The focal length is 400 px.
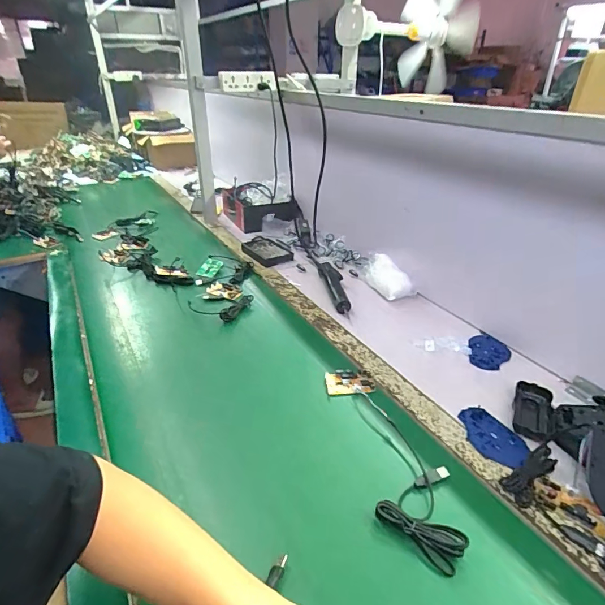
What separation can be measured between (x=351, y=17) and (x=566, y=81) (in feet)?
2.798

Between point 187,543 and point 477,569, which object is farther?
point 477,569

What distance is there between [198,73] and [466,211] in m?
0.924

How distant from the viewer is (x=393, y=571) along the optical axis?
1.366 ft

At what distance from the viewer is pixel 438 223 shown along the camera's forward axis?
109.0cm

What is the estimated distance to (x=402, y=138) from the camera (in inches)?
37.08

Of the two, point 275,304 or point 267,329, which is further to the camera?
point 275,304

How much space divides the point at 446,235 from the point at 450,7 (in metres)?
0.916

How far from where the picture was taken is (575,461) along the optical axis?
0.525 m

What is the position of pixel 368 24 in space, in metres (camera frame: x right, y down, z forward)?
(0.276, -1.166, 1.668)

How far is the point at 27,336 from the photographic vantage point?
4.901ft

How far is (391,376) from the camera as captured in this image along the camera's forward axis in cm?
68.4

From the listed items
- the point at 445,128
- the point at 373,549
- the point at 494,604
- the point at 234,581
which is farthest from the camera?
the point at 445,128

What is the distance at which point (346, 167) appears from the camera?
1.239 metres

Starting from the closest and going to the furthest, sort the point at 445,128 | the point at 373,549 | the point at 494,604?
the point at 494,604 → the point at 373,549 → the point at 445,128

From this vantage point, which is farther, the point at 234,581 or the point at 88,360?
the point at 88,360

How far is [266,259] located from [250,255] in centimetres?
8.3

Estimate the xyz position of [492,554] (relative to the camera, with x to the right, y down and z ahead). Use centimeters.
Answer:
(20.7, 27.4, 43.3)

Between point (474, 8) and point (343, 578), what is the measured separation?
5.138ft

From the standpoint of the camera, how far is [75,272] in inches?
42.79

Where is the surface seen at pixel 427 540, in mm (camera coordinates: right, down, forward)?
(136, 258, 432)

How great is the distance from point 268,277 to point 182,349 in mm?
328

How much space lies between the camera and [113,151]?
2547 millimetres
